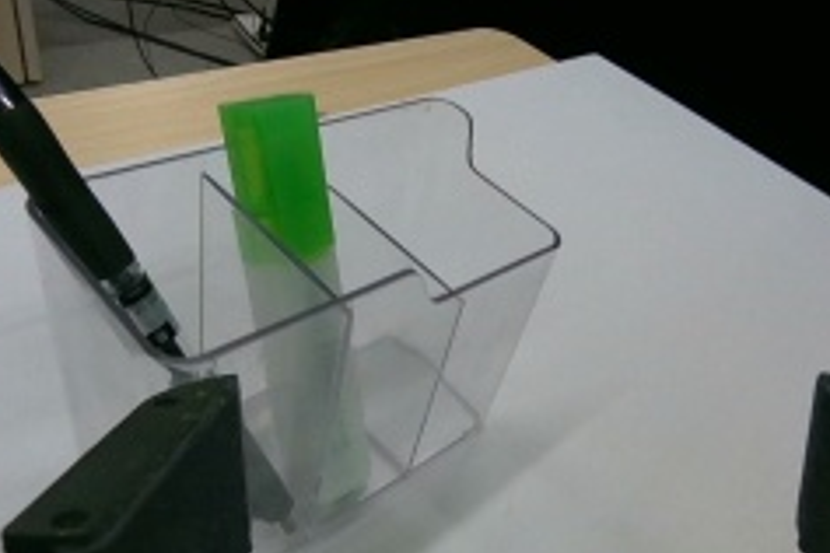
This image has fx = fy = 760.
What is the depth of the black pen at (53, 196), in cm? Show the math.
True span: about 1.2 cm
Endpoints: (32, 211), (82, 177)
Span in the image = sqrt((82 - 32)^2 + (211 - 177)^2) = 60 px
Distance = focal length * true span / span in the image = 760 * 1.2 / 60 = 15.2 cm
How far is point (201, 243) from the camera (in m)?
0.199
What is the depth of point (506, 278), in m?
0.212
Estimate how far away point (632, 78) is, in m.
0.552
